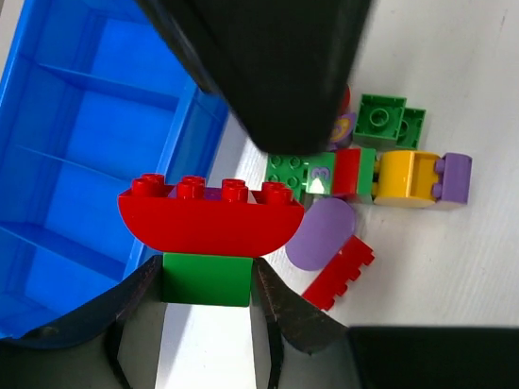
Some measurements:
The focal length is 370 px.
Taking the red curved lego seen at (185,217) as the fixed target, in which direction, right or left, must the green lego seen at (380,111) travel within the frame?
Answer: Left
Which is it in the photo: is the green lego seen at (380,111) up or down from the green brick seen at (195,279)?
Answer: Up
To put the small purple brick seen at (327,225) at the green lego seen at (380,111), which way in the frame must it move? Answer with up or down.
Answer: Up
Pick the red curved lego seen at (185,217) as your reference: is the small purple brick seen at (327,225) to the left or to the right in the frame?
Answer: Right
What horizontal direction, left or right, takes the green brick seen at (195,279) to the small purple brick seen at (327,225) in this picture?
Answer: Right
Vertically in the frame, which direction is the red curved lego seen at (185,217) from the green lego seen at (380,111): down or up?
Answer: Down
Which way, closer to the camera or farther from it, must the green lego seen at (380,111) be carried to arrive at the green brick seen at (195,279)?
Answer: Closer
Looking at the small purple brick seen at (327,225), would the red curved lego seen at (185,217) have to come closer to the camera or go farther from it to end up there?
Answer: Farther
